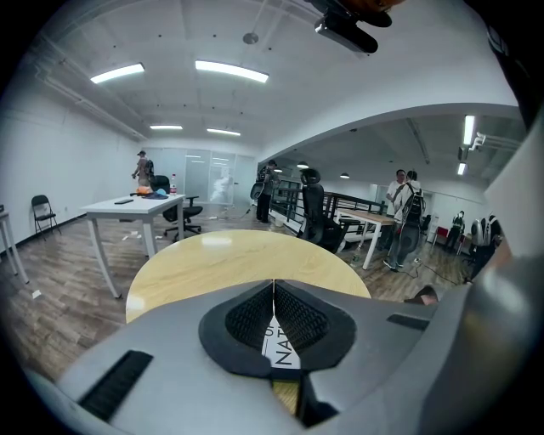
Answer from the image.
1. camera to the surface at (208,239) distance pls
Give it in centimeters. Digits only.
46
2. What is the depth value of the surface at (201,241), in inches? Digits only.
17
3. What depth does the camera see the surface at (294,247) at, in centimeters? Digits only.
49
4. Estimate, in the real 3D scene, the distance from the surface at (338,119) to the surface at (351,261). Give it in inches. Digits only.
93
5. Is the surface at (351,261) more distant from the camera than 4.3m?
Nope
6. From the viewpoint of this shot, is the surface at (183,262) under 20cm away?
Nope
